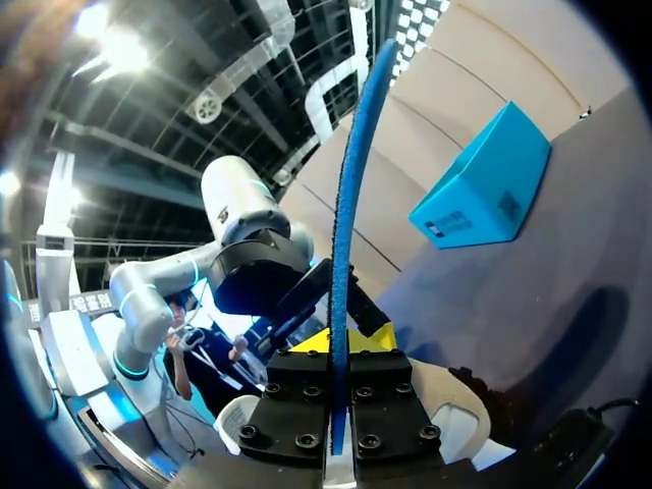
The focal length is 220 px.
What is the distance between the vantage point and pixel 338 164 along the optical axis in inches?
71.94

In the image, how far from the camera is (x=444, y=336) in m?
0.270

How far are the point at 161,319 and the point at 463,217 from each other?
0.651 m

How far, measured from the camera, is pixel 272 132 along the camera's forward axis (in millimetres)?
4497

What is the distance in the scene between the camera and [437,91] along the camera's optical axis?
1.563 m

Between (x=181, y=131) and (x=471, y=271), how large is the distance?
4617 millimetres

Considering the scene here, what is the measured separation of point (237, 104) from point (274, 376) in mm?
4777

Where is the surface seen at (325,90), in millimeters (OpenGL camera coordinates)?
(-347, 3735, -3963)

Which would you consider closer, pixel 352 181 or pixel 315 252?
pixel 352 181

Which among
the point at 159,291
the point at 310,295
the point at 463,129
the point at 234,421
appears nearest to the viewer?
the point at 234,421

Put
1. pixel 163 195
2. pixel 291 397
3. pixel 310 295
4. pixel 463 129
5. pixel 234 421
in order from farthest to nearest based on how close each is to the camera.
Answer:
pixel 163 195, pixel 463 129, pixel 310 295, pixel 234 421, pixel 291 397

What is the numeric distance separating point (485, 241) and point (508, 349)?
260mm

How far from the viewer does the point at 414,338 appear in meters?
0.347

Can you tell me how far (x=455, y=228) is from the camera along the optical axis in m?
0.414

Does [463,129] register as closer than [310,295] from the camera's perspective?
No

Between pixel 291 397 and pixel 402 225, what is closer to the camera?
pixel 291 397

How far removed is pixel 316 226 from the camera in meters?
1.987

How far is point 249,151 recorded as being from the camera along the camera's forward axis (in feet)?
14.489

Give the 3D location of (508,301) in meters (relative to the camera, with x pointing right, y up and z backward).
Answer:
(0.204, -0.061, -0.196)

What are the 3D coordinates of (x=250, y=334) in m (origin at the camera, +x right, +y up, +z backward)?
(-0.806, -0.748, -1.694)

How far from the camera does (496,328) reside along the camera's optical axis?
0.185m

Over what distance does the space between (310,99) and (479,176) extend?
503.5 cm

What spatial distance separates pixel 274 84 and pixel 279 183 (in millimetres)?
2924
